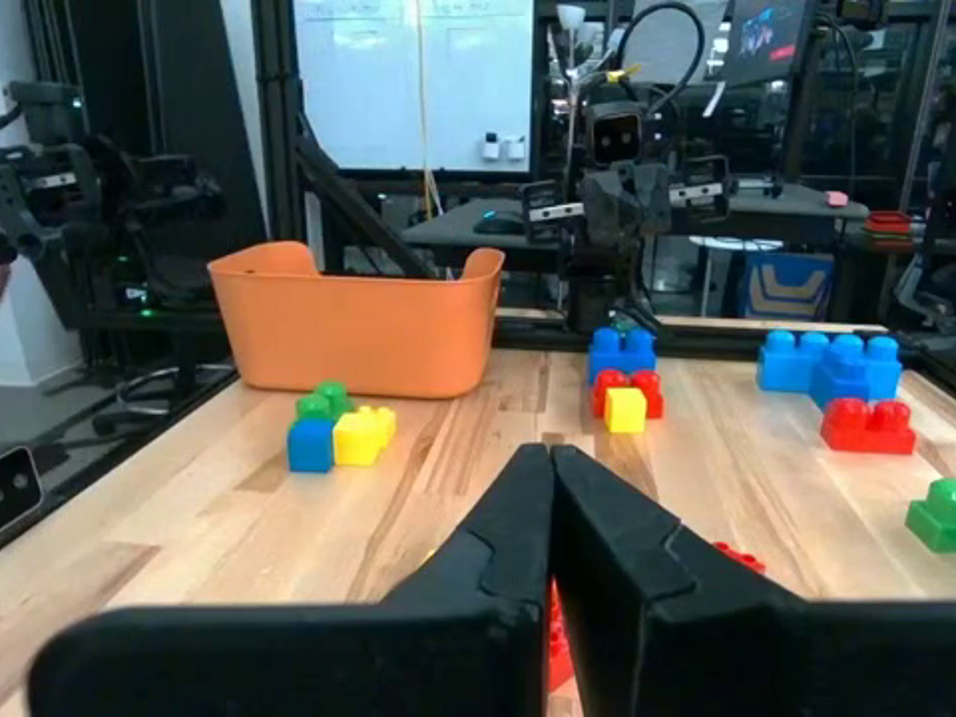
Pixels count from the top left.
In reality, the blue two-stud block located at (785, 359) is 2.2 inches wide.
Going straight from the red block located at (861, 429) to the green block located at (945, 514) covers 5.2 inches.
